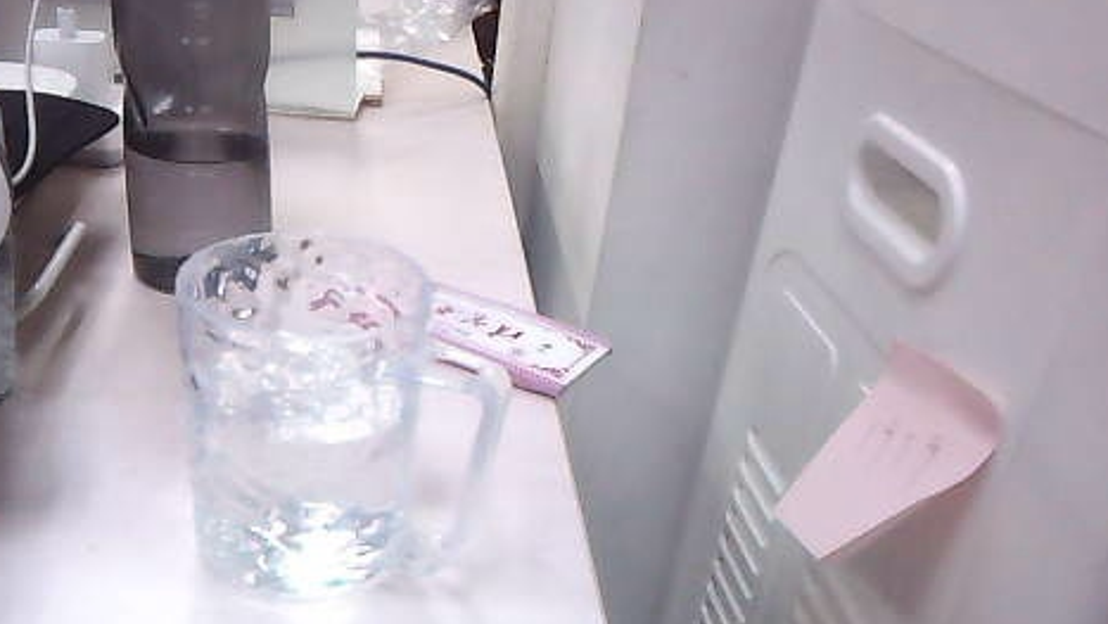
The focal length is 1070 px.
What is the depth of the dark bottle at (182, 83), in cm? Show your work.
True span ≈ 6.1 cm
Endpoints: (126, 83), (262, 83)
Span in pixels = 262 − 126 = 136 px
Distance = focal length × true span / span in pixels = 1070 × 6.1 / 136 = 48.0 cm
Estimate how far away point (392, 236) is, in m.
0.623
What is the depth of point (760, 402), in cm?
49.8
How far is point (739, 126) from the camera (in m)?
0.509
